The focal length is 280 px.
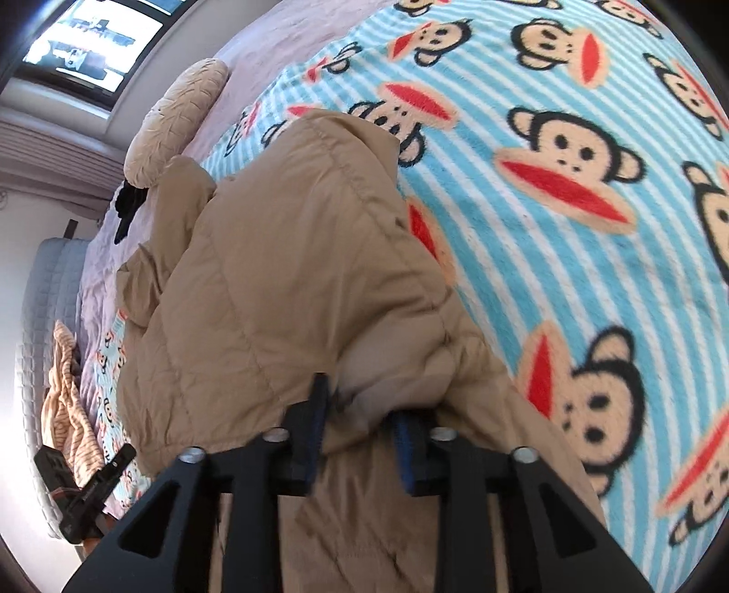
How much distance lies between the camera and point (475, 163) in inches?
5.09

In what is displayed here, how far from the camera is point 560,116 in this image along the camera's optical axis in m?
0.096

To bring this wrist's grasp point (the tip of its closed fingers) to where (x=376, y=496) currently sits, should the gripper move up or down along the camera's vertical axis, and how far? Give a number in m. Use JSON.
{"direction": "down", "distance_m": 0.042}

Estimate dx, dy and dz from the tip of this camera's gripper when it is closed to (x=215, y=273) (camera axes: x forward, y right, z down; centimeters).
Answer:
(2.6, -8.7, -6.0)

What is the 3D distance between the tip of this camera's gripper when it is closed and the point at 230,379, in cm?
6.9

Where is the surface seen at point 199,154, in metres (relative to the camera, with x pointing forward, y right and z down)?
(0.356, -0.258, -0.259)

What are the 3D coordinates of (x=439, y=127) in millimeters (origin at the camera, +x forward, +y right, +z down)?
(142, 51, -114)

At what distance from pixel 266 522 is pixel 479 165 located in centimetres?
17.3

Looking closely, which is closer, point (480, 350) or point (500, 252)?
point (480, 350)

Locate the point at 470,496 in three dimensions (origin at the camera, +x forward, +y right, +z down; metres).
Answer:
(0.053, 0.027, 0.044)

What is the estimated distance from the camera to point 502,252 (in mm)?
120

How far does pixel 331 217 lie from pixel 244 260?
0.189 feet

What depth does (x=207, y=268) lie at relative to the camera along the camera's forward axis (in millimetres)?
161

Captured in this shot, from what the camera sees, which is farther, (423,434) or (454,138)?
(454,138)

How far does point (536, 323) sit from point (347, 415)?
0.092 meters

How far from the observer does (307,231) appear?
0.384ft

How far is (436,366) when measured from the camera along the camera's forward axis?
92 millimetres

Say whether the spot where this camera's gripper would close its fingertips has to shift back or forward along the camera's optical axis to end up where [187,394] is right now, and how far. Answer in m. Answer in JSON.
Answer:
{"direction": "forward", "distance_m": 0.028}

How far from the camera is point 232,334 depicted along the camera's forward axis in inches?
5.53

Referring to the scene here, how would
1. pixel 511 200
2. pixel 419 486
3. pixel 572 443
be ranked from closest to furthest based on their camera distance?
pixel 419 486
pixel 572 443
pixel 511 200

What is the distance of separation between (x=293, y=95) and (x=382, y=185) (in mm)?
226

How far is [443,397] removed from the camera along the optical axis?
97 mm

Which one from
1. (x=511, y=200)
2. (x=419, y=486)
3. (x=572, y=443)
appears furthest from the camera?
(x=511, y=200)

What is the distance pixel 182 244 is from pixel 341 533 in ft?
0.824

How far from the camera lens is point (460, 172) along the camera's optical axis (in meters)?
0.134

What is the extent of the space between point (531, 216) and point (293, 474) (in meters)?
0.144

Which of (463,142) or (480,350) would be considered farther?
(463,142)
